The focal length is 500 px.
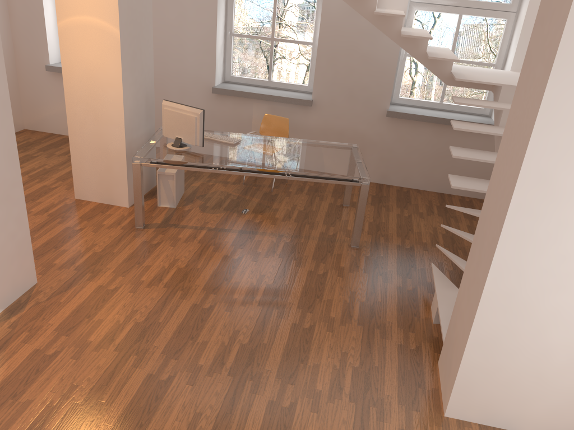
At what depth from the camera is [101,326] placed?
3.57 meters

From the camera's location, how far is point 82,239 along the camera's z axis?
183 inches

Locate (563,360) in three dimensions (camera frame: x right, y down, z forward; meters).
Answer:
(1.54, 0.81, 2.78)

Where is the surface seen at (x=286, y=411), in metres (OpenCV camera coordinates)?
(-0.01, 1.20, 3.02)

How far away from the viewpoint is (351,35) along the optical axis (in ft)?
19.7

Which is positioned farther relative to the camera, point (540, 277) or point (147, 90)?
point (147, 90)

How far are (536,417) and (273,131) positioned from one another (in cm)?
426

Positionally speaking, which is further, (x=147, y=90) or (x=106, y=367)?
(x=147, y=90)

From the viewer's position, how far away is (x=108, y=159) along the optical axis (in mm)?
5155

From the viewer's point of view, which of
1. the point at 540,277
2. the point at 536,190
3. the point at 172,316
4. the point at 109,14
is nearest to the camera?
the point at 536,190

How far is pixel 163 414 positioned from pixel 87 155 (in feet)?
10.5

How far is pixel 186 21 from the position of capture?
6323 millimetres

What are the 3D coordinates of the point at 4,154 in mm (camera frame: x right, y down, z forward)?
(-1925, -415, 3390)

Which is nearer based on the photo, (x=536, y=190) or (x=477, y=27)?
(x=536, y=190)

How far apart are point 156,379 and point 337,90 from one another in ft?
14.3

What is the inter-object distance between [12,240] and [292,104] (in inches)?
154

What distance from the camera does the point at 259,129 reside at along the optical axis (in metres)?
6.25

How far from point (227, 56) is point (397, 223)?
10.6 ft

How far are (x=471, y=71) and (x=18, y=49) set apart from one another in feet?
19.7

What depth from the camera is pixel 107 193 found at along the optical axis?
5326 mm

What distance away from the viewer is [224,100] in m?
6.65

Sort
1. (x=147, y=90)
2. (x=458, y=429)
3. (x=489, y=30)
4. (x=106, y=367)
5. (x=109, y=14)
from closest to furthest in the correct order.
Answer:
(x=458, y=429)
(x=106, y=367)
(x=109, y=14)
(x=147, y=90)
(x=489, y=30)

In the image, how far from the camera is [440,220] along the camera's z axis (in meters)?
5.78
